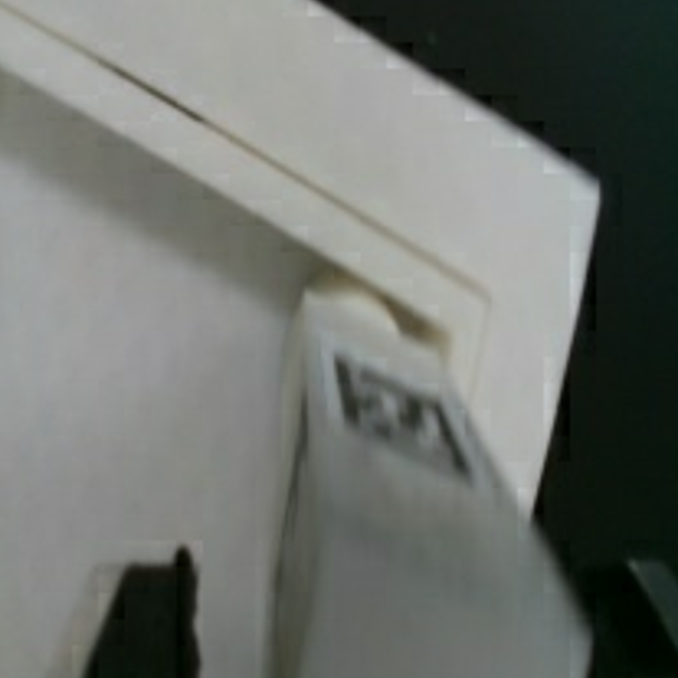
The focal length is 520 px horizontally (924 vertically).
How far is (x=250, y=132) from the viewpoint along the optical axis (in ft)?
0.37

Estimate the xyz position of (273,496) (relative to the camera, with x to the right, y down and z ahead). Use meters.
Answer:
(-0.019, 0.026, 0.149)

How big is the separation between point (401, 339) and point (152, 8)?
68 millimetres

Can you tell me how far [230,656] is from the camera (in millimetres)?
155

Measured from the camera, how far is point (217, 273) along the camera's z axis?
141 mm

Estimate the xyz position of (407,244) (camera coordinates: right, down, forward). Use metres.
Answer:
(0.016, -0.012, 0.117)

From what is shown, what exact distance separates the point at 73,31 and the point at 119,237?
0.04 metres

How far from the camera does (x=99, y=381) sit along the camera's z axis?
0.14 m

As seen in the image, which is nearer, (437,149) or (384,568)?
(384,568)

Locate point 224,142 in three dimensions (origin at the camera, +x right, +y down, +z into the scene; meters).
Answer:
(-0.025, -0.024, 0.111)

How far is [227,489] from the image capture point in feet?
0.49

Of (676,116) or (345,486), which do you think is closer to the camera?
(345,486)

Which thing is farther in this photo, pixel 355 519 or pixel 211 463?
pixel 211 463

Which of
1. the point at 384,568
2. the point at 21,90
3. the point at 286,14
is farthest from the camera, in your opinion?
the point at 21,90

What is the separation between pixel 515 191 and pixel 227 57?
0.07m

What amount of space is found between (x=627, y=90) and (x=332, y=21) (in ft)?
0.29

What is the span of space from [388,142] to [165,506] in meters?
0.09

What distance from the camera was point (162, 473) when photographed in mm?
147

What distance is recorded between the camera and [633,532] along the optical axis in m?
0.16

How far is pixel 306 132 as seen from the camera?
113 mm

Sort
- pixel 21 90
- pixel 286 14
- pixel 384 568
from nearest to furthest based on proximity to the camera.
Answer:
pixel 384 568
pixel 286 14
pixel 21 90

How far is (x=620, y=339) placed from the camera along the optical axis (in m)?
0.15

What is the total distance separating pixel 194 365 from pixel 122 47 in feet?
0.17
